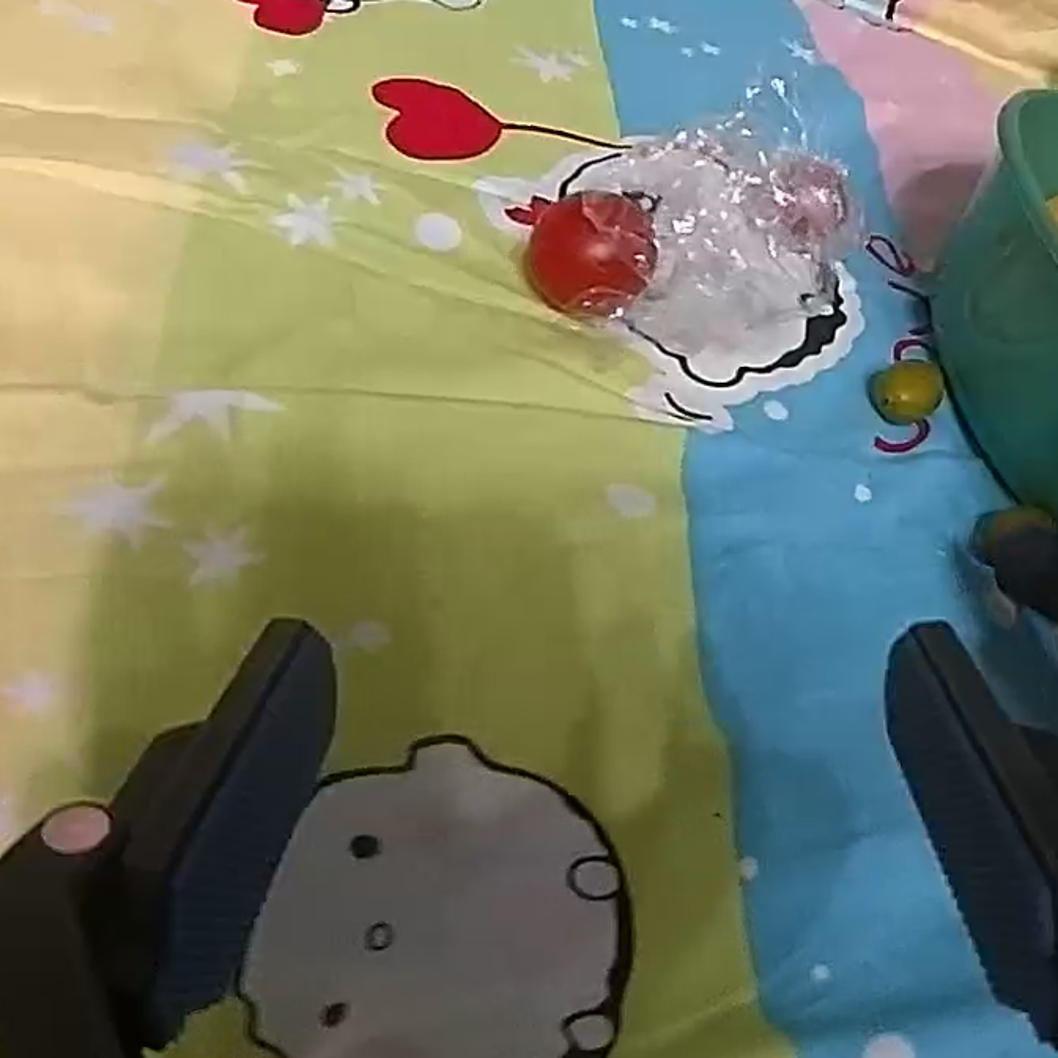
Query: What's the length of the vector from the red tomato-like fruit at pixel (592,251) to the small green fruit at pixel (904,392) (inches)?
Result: Approximately 4.0 in
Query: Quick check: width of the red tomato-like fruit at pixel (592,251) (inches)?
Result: Approximately 1.4 in
